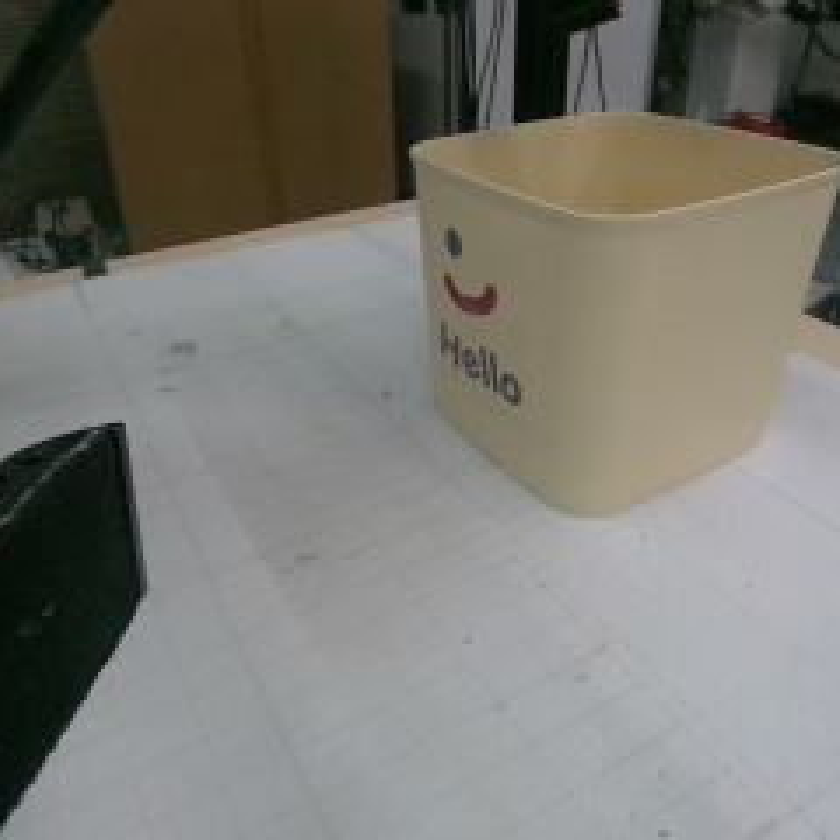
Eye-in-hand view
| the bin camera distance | 11 inches. |
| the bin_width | 7 inches. |
